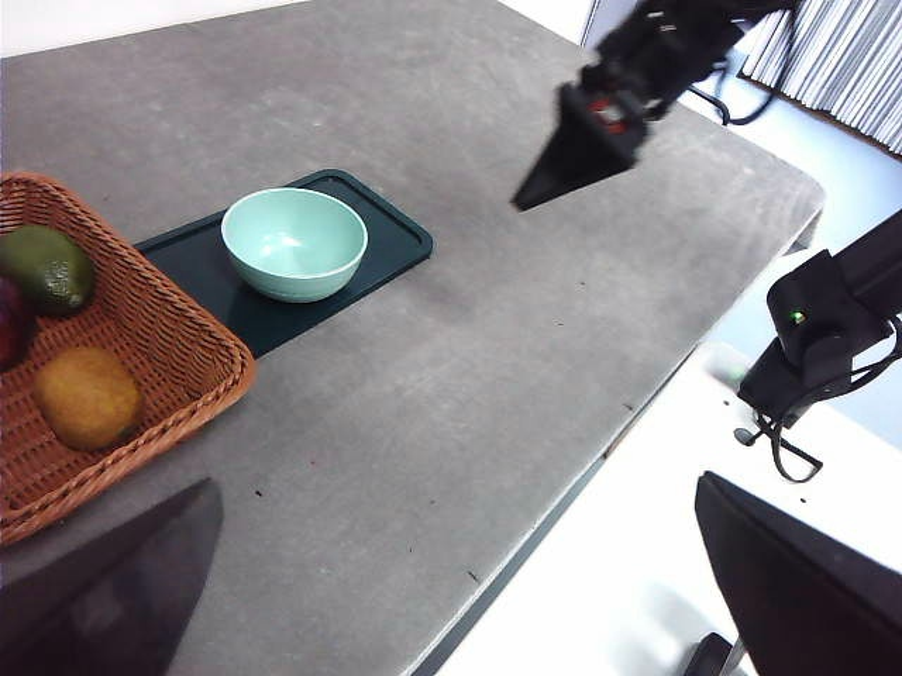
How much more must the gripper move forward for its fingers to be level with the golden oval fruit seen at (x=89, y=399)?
approx. 26.4 cm
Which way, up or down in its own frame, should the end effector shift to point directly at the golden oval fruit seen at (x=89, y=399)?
down
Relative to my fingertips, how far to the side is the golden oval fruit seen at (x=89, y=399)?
left by 23.7 cm
